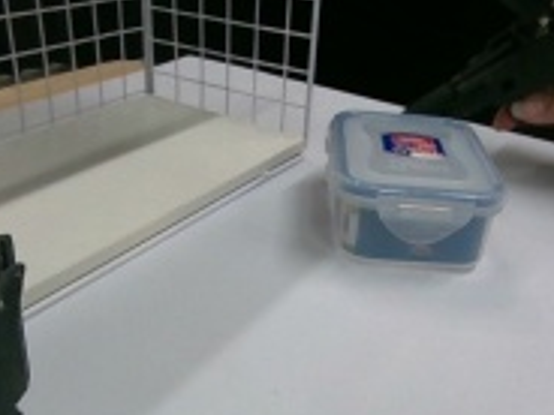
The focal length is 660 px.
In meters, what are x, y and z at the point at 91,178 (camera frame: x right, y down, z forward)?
(-0.115, -0.017, 0.408)

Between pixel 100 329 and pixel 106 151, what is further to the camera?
pixel 106 151

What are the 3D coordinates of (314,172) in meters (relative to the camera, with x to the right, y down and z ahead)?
(0.027, -0.024, 0.474)

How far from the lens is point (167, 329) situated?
0.303 m

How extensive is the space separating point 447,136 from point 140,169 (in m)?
0.195

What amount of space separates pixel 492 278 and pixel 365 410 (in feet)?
0.445

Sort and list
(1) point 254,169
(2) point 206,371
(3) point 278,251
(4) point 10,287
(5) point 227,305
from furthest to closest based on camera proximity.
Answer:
(1) point 254,169, (3) point 278,251, (5) point 227,305, (2) point 206,371, (4) point 10,287

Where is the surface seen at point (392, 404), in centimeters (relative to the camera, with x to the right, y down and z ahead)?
(4.8, 8.2, 26.7)

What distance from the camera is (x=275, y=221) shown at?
40.5 cm

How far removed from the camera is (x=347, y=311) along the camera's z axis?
325 mm

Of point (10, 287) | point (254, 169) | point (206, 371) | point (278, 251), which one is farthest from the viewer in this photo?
point (254, 169)

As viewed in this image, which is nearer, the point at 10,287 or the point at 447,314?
the point at 10,287

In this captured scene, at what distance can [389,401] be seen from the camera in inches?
10.55

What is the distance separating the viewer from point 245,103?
1.960 feet

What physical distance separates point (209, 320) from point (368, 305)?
3.22 inches

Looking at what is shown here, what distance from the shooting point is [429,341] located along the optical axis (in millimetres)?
307

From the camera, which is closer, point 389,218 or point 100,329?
point 100,329

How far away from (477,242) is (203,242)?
153 millimetres

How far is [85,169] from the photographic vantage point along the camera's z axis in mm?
419

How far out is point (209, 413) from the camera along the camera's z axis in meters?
0.256

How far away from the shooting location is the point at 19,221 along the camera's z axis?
1.158ft

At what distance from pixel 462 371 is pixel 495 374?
1.5cm

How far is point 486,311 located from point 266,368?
0.124 meters
